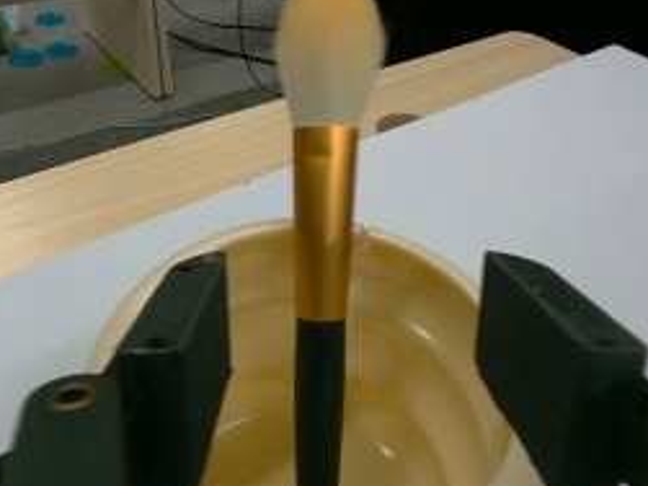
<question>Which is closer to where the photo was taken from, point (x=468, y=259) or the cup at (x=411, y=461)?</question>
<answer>the cup at (x=411, y=461)</answer>
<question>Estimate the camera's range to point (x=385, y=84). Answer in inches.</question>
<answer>18.6 in</answer>
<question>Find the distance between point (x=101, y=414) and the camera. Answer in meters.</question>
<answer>0.063 m</answer>
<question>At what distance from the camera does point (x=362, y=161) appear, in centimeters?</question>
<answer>34.7 cm</answer>
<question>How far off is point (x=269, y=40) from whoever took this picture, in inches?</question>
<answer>80.8 in</answer>
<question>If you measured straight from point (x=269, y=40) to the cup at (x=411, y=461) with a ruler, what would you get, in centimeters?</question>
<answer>205.2 cm</answer>
